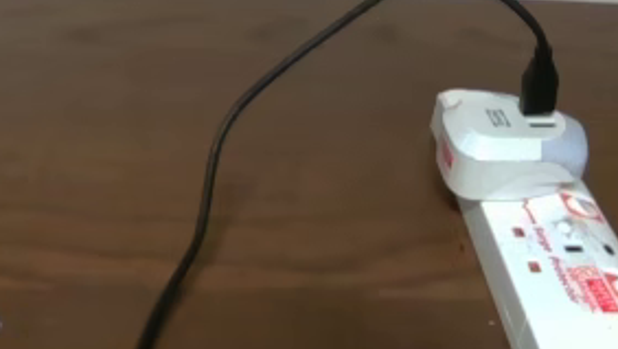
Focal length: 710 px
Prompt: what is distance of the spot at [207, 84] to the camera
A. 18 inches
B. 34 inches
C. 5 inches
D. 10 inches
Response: A.

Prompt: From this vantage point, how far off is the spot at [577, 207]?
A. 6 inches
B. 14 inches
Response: B.

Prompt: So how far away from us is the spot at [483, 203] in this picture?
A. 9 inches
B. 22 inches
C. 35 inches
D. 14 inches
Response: D.

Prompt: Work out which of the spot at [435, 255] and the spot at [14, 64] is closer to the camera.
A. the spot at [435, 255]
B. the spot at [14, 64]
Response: A.

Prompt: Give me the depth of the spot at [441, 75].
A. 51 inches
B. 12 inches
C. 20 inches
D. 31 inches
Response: C.

